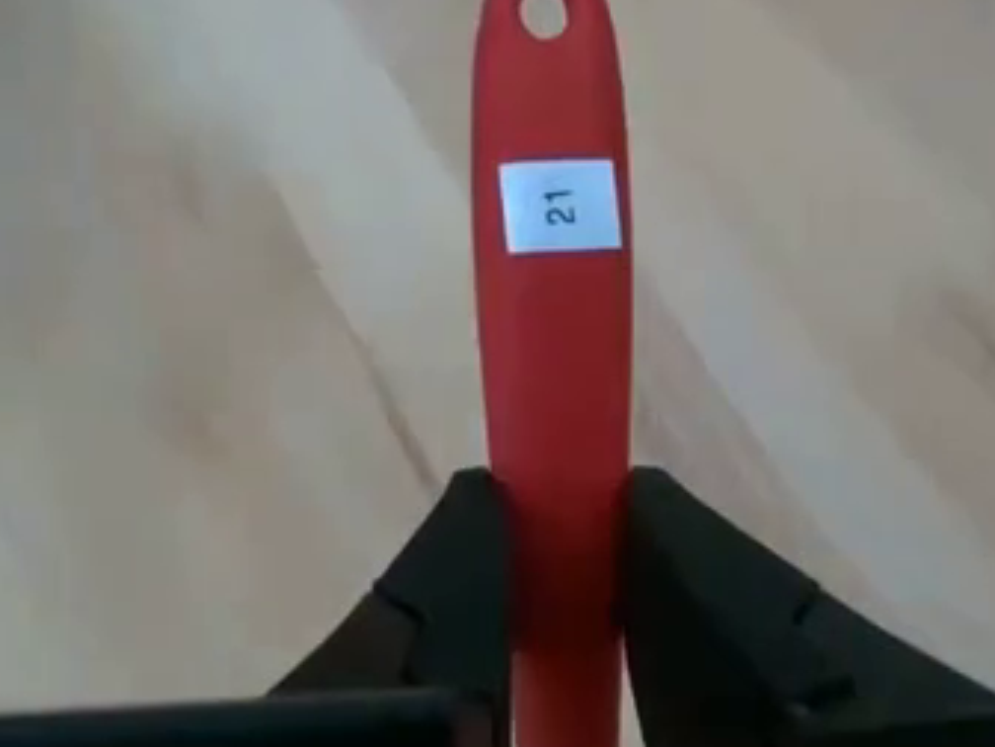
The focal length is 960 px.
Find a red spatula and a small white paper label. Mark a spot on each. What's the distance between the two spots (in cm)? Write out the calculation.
Red spatula: at (549, 360), depth ≈ 10.3 cm
Small white paper label: at (558, 206), depth ≈ 10.4 cm
Difference across the image ≈ 1.7 cm
Depth difference = 10.4 - 10.3 = 0.1 cm
Distance = √(difference across the image² + depth difference²) = √(1.7² + 0.1²) = 1.7 cm
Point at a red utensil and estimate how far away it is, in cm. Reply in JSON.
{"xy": [549, 300], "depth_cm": 10.3}
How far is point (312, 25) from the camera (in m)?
0.302
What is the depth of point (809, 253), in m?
0.217
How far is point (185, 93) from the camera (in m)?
0.309
